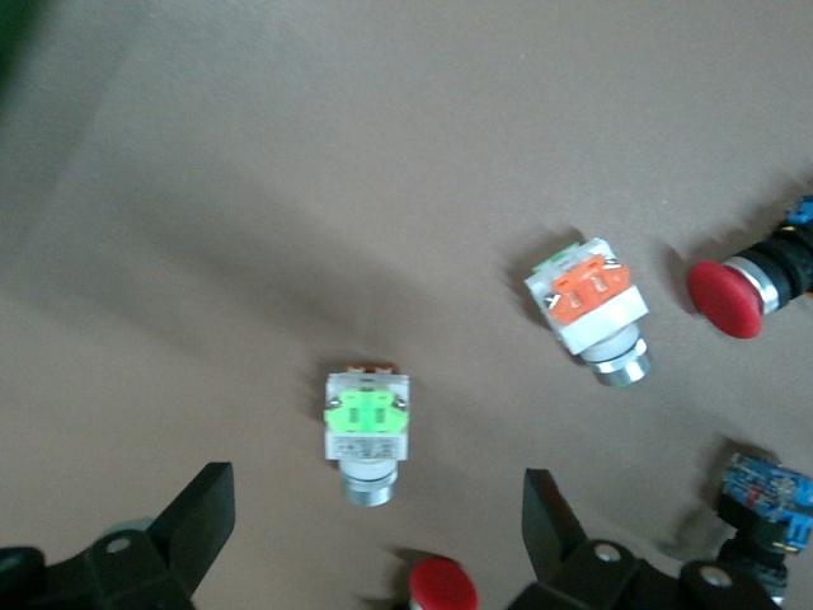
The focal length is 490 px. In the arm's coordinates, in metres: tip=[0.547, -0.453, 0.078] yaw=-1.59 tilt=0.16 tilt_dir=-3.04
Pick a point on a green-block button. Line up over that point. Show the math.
Green-block button: at (366, 426)
Going straight down, the gripper lands at: (384, 423)
Offset right in the picture ≈ -0.008 m
Offset up in the picture ≈ -0.002 m
Picture right, in the arm's axes = (cos(yaw), sin(yaw)) = (cos(-1.59), sin(-1.59)) = (-0.019, -1.000)
Picture up, in the arm's axes = (-sin(yaw), cos(yaw)) = (1.000, -0.019)
Move = offset right * picture right + offset up * picture up = -0.008 * (-0.019, -1.000) + (-0.002) * (1.000, -0.019) = (-0.002, 0.008) m
Goal = tip + move = (0.547, -0.453) + (-0.002, 0.008) = (0.545, -0.445) m
Distance to move = sqrt((-0.002)^2 + 0.008^2) = 0.008 m
Lined up already (within 0.02 m)? 0.008 < 0.02, so yes
